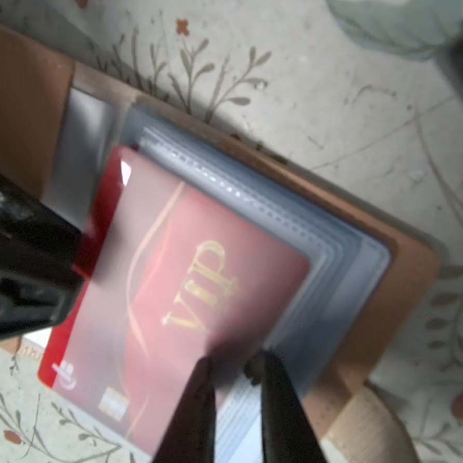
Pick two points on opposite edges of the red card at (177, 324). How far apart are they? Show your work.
Actual size ≈ 5.3 cm
Endpoints: (78, 262), (242, 364)
Apparent size = √((242 - 78)² + (364 - 262)²) = 193 px
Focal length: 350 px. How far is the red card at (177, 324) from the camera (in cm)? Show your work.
Depth = focal length · actual size / apparent size = 350 · 5.3 / 193 = 9.6 cm
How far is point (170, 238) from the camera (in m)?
0.09
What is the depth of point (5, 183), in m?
0.09
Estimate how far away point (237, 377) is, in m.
0.10
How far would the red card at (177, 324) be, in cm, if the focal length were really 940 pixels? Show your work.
Depth = focal length · actual size / apparent size = 940 · 5.3 / 193 = 25.8 cm
